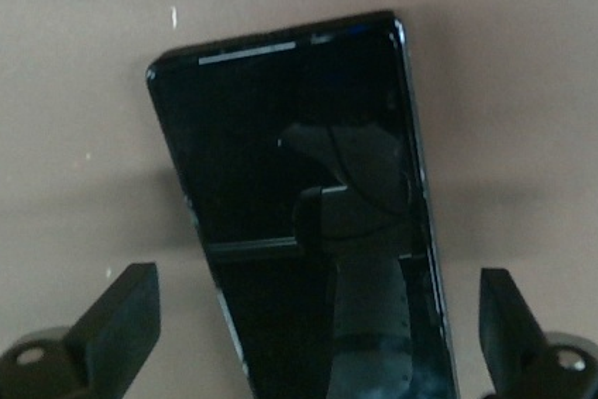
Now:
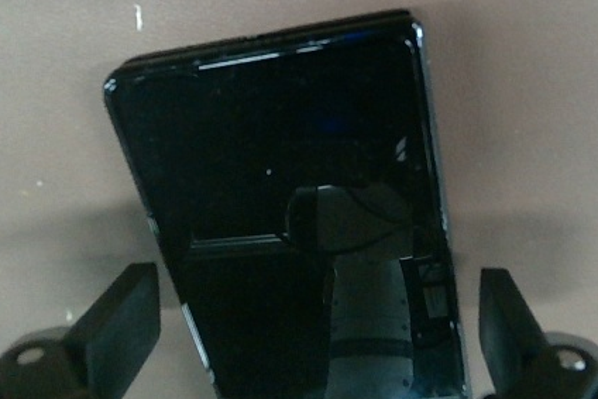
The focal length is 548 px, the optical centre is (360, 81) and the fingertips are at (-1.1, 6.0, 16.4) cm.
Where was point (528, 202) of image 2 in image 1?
[497, 171]
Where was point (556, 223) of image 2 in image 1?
[523, 189]
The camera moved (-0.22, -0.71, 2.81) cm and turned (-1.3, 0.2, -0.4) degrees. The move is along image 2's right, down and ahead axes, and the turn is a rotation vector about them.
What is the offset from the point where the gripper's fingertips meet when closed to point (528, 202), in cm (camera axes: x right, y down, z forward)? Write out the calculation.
In image 1: (497, 171)
Lens distortion: small
With the camera's turn undone = (497, 171) rotated by (1.3, -0.2, 0.4) degrees = (494, 159)
Shift in y = 159 - 202 = -43 px
Pixels from centre = 159 - 81 = 78 px
Depth = (focal length * move down - pixels from centre * move ahead) / shift = (548 * (-0.71) - 78 * 2.81) / (-43) = (-389.08 - 219.18) / (-43) = -608.26 / (-43) = 14.1 cm
Right of the camera = (x - centre x) * depth / focal length = (528 - 360) * 14.1 / 548 = 4.3 cm
Down from the camera = (y - centre y) * depth / focal length = (202 - 81) * 14.1 / 548 = 3.1 cm
Offset = (right, down, depth) - fingertips = (4.3, 3.1, 14.1) - (-1.1, 6.0, 16.4) = (5.4, -2.9, -2.3) cm
Would closing now pinch that exact spot? no
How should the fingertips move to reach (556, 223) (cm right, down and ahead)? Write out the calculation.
In image 1: (523, 189)
Lens distortion: small
With the camera's turn undone = (523, 189) rotated by (1.3, -0.2, 0.4) degrees = (520, 177)
Shift in y = 177 - 223 = -46 px
Pixels from centre = 177 - 81 = 96 px
Depth = (focal length * move down - pixels from centre * move ahead) / shift = (548 * (-0.71) - 96 * 2.81) / (-46) = (-389.08 - 269.76) / (-46) = -658.84 / (-46) = 14.3 cm
Right of the camera = (x - centre x) * depth / focal length = (556 - 360) * 14.3 / 548 = 5.1 cm
Down from the camera = (y - centre y) * depth / focal length = (223 - 81) * 14.3 / 548 = 3.7 cm
Offset = (right, down, depth) - fingertips = (5.1, 3.7, 14.3) - (-1.1, 6.0, 16.4) = (6.2, -2.3, -2.1) cm
Would closing now pinch that exact spot? no
